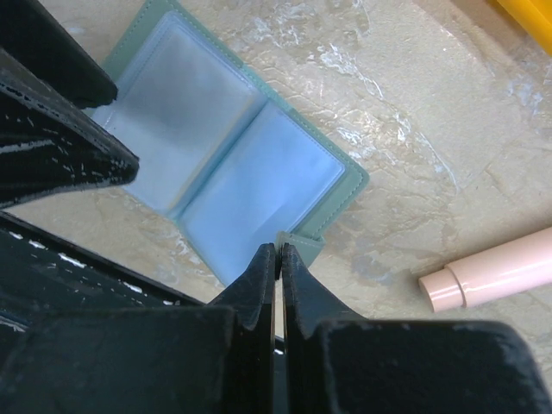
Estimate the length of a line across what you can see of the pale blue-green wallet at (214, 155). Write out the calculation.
True size ≈ 15.5 cm
Endpoints: (107, 58), (320, 250)
Size in pixels = √((320 - 107)² + (250 - 58)²) = 287 px
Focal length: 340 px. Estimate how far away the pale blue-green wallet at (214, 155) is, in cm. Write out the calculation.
Depth = focal length · true size / size in pixels = 340 · 15.5 / 287 = 18.4 cm
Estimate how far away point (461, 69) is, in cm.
20.0
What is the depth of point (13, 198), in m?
0.108
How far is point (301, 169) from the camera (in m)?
0.171
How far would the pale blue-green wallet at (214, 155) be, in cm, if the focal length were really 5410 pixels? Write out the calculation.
Depth = focal length · true size / size in pixels = 5410 · 15.5 / 287 = 292.2 cm
